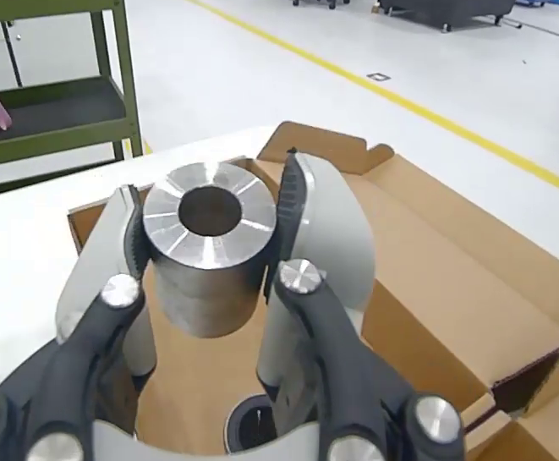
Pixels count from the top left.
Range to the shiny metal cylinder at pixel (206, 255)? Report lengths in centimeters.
About 10.5 centimeters.
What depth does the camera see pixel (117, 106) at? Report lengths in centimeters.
I'd say 105.0 centimeters.
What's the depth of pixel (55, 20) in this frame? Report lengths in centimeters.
Estimated at 149.1 centimeters.
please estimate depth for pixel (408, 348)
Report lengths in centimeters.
Maybe 33.4 centimeters.
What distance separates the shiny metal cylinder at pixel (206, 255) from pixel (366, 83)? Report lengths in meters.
Close to 2.289 meters.
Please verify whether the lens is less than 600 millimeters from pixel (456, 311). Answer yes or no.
Yes
